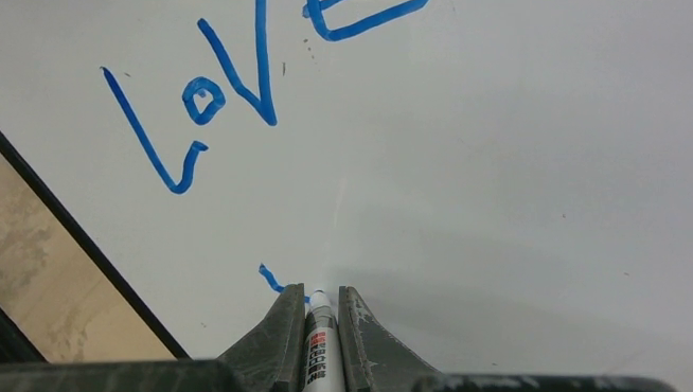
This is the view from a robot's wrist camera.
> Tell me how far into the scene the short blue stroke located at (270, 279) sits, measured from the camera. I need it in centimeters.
About 17.6 cm.
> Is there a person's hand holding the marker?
No, a gripper holds it.
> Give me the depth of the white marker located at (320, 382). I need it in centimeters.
About 8.5 cm.
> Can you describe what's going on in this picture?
A dark gripper is holding a marker against a white board that has large blue handwriting on it. A short blue mark is visible near the marker's tip. A black edge and a tan surface show at the left.
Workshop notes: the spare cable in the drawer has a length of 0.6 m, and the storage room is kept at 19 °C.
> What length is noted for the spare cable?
0.6 m
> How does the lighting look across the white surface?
The lighting is fairly soft, with a faint shadow to the right of the gripper.
